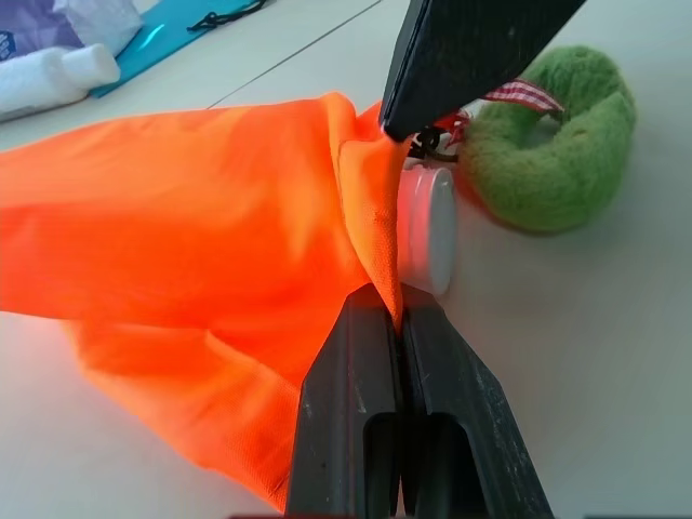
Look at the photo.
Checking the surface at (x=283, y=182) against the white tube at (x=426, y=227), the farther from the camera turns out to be the surface at (x=283, y=182).
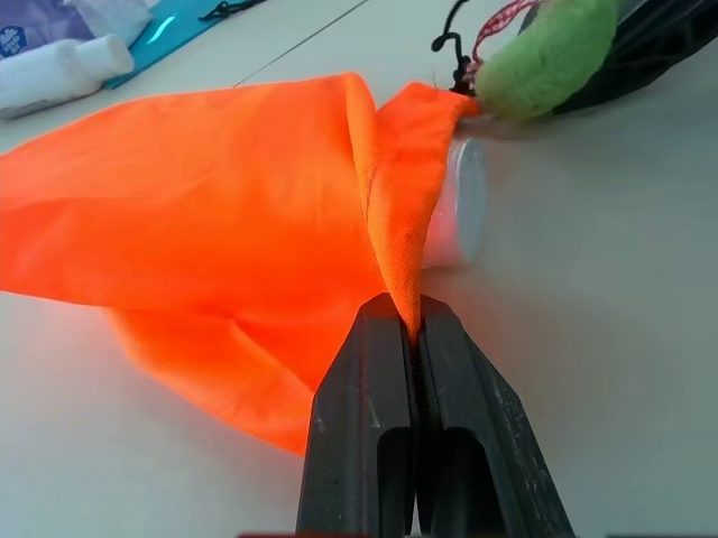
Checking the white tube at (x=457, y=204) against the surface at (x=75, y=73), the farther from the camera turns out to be the surface at (x=75, y=73).
